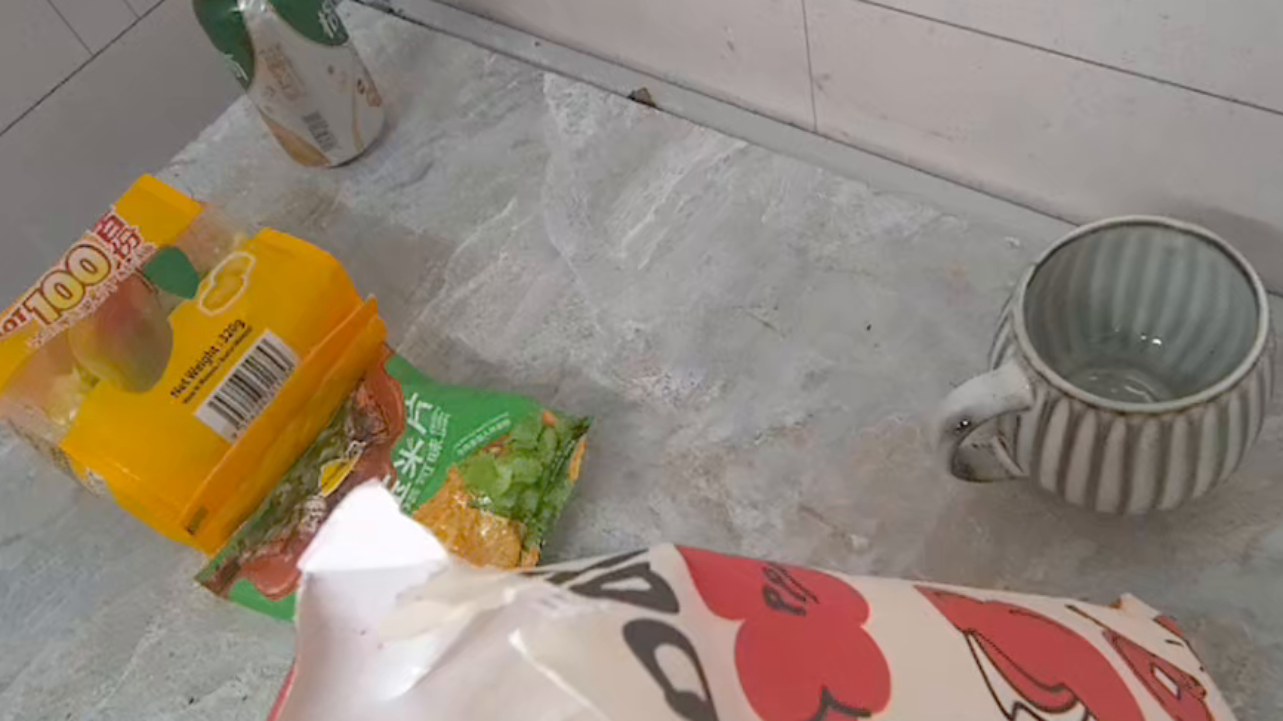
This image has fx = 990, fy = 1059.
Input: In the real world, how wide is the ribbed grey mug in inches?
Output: About 3.7 inches
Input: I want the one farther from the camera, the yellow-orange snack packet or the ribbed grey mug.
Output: The yellow-orange snack packet
